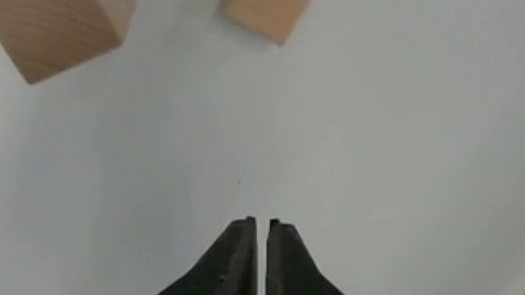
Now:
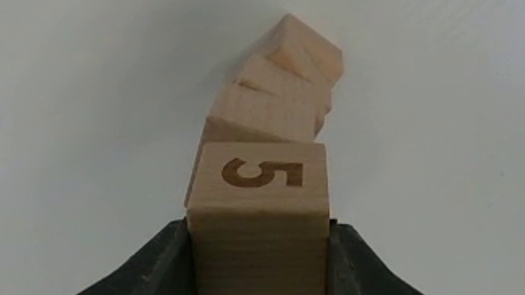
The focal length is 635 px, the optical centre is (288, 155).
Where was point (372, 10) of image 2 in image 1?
out of view
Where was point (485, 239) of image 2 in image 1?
[366, 61]
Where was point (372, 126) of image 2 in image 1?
out of view
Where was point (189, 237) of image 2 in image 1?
on the gripper
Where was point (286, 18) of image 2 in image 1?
out of view
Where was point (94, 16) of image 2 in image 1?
out of view
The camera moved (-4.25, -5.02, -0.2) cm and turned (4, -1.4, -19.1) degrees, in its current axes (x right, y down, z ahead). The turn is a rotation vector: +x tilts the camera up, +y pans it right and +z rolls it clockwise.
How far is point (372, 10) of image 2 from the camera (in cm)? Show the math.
In image 1: out of view, so can't triangulate
Estimated depth ~ 27.0 cm
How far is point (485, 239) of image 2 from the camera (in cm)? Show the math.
In image 1: (366, 61)
Lens distortion: small
With the camera's turn undone = (366, 61) rotated by (-4, 1.4, 19.1) degrees = (400, 138)
Parallax in y = 138 - 239 = -101 px
Pixels from centre = 138 - 155 = -17 px
Depth = (focal length * move down - pixels from centre * move ahead) / parallax = (635 * (-5.02) - (-17) * (-0.2)) / (-101) = (-3187.7 - 3.4) / (-101) = -3191.1 / (-101) = 31.6 cm
